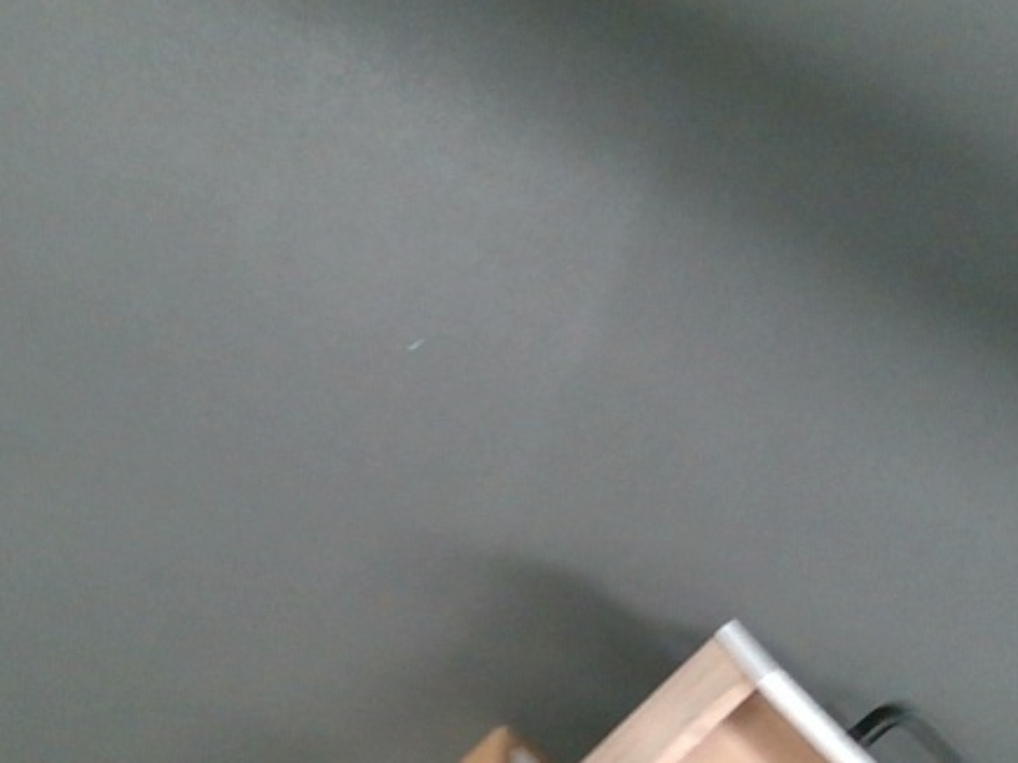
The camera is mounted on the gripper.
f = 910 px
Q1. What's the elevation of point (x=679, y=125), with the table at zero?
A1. Its height is 0 mm.

